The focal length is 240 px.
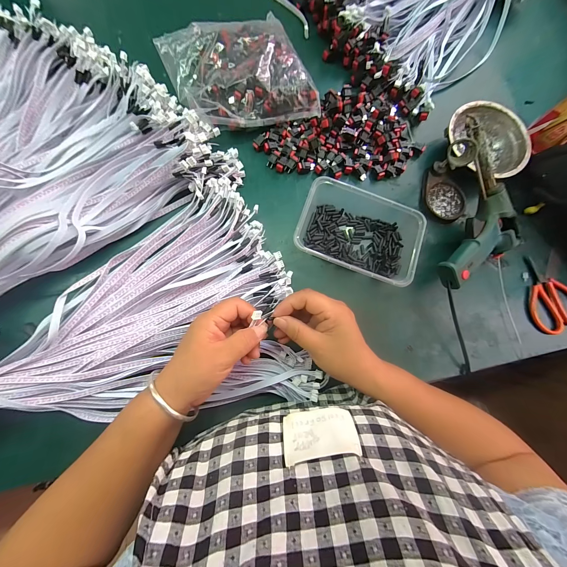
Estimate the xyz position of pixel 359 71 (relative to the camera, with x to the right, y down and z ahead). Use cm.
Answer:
(12.3, -34.3, 39.5)

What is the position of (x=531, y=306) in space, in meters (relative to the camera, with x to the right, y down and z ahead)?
(0.360, 0.033, 0.354)

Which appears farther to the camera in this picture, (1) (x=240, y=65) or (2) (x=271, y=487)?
(1) (x=240, y=65)

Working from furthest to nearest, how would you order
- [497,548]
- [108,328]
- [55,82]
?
[55,82] > [108,328] > [497,548]

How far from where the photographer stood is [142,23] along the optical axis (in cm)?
39.2

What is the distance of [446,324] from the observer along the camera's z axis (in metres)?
0.340

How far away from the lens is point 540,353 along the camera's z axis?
339mm

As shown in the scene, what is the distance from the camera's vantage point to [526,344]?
340 mm

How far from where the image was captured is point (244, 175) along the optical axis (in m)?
0.359

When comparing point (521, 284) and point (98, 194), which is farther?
point (521, 284)

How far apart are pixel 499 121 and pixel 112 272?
605 mm

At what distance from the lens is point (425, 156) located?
1.288ft

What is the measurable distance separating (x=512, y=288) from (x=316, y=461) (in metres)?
0.378

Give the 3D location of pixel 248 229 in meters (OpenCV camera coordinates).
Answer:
(-0.047, -0.073, 0.330)

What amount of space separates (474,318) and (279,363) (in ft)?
0.938

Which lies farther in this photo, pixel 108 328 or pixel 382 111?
pixel 382 111

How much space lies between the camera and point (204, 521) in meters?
0.154

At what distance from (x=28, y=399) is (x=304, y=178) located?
1.410 ft

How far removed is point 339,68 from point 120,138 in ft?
1.190

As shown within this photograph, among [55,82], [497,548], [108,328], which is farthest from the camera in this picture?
[55,82]

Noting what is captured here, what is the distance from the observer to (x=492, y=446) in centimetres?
24.8

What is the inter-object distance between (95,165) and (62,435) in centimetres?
32.9

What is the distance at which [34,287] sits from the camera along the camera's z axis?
1.007ft
